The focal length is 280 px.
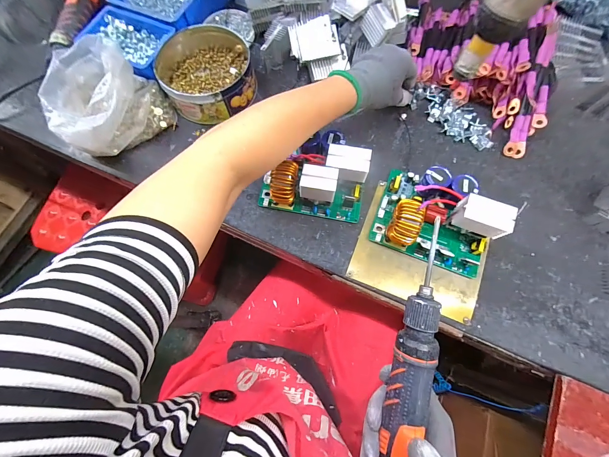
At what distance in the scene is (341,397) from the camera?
43.7cm

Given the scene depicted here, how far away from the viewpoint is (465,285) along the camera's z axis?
37.1 cm

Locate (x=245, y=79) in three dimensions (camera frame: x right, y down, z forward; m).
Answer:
(-0.091, -0.226, 0.421)

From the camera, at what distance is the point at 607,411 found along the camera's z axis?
312mm

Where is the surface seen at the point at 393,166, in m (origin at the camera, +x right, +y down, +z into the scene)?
(0.139, -0.096, 0.430)

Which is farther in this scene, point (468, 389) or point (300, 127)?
point (468, 389)

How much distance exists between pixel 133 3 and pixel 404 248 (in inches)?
24.40

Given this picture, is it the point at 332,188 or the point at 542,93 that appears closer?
the point at 332,188

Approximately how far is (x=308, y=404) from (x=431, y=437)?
14.2 cm

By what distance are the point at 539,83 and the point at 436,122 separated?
14.9 centimetres

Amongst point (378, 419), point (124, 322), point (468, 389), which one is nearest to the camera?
point (124, 322)

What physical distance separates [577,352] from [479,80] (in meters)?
0.409

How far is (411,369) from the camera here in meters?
0.256

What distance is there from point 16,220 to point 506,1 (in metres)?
1.537

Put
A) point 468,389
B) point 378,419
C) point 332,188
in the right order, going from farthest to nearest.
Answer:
point 468,389 > point 332,188 > point 378,419

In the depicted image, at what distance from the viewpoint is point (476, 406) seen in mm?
624

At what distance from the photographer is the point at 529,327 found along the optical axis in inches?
13.86

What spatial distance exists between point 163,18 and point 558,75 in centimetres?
61.8

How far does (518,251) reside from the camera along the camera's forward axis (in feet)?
1.255

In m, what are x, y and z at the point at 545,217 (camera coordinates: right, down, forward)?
(0.348, -0.015, 0.399)

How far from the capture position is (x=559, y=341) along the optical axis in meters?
0.346

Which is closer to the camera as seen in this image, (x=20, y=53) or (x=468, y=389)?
(x=20, y=53)

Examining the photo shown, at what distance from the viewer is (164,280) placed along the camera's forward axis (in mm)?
192
